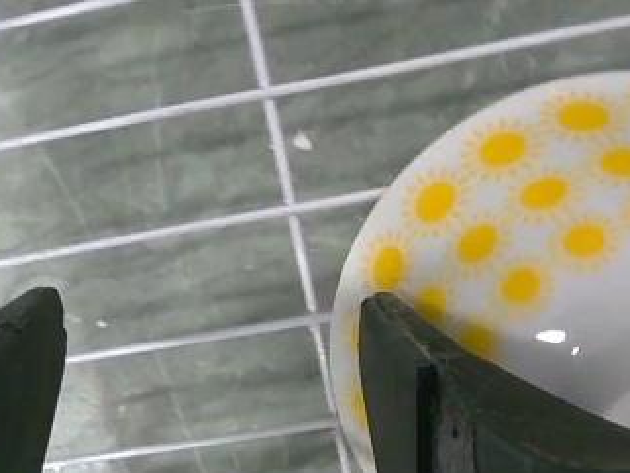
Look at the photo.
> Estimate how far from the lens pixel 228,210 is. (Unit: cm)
About 21.7cm from the camera.
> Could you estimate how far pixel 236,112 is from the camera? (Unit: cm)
The depth is 21.1cm.
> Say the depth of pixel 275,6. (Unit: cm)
Around 20.4cm.
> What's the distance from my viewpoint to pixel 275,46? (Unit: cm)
Approximately 20.6cm.
